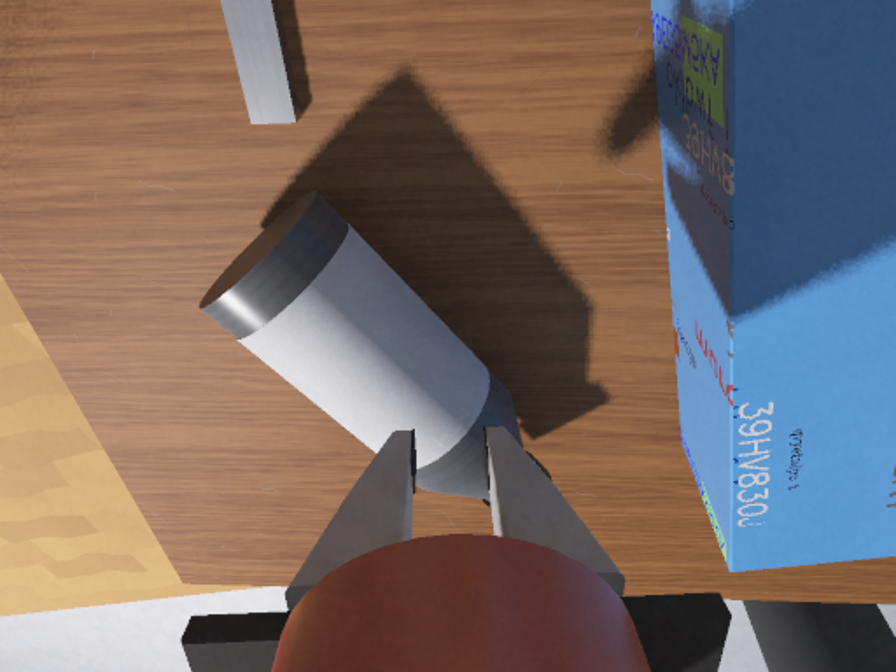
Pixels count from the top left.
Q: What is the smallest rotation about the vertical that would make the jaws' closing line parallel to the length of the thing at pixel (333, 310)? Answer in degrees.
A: Approximately 53°.
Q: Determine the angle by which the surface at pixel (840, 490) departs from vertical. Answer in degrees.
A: Approximately 90°.
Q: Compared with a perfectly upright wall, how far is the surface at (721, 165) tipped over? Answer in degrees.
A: Approximately 1°.
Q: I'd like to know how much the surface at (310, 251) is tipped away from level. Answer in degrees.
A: Approximately 56°.
